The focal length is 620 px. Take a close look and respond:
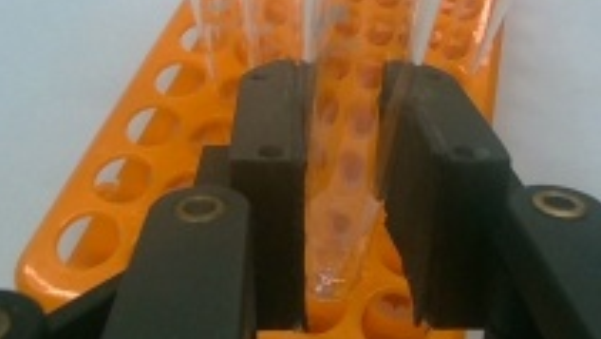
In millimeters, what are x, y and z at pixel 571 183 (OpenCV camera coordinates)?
(109, 5, 250)

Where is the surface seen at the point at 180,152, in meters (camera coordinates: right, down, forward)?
(-0.038, -0.006, 0.198)

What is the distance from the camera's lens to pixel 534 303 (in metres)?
0.066

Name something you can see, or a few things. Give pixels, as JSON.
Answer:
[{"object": "orange rack", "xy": [135, 215]}]

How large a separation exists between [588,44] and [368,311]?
0.205m

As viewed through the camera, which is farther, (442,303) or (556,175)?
(556,175)

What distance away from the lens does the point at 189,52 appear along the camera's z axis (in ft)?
0.741

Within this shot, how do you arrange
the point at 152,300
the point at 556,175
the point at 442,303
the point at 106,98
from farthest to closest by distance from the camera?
1. the point at 106,98
2. the point at 556,175
3. the point at 442,303
4. the point at 152,300

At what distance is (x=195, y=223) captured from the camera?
7.1 cm

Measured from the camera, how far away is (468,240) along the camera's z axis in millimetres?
80

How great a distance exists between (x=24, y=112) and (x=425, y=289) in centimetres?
24.1

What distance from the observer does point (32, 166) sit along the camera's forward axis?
258mm

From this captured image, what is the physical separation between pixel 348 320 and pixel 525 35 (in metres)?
0.200

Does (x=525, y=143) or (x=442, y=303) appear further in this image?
(x=525, y=143)

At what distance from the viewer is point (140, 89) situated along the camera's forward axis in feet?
0.705

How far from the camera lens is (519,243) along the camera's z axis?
0.070 m

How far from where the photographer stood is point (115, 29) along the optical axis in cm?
30.7

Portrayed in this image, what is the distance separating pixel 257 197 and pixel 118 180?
12.8cm
